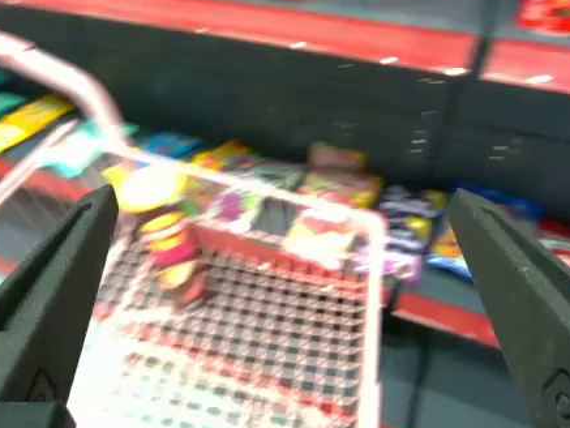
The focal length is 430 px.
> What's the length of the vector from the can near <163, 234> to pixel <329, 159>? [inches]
20.8 inches
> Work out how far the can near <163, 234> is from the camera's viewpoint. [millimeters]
447 millimeters
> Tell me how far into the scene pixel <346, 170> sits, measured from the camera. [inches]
35.5 inches
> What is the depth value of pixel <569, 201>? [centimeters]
82.3 centimeters
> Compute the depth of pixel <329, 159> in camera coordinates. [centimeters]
90.5 centimeters
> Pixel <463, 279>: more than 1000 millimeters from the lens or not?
No
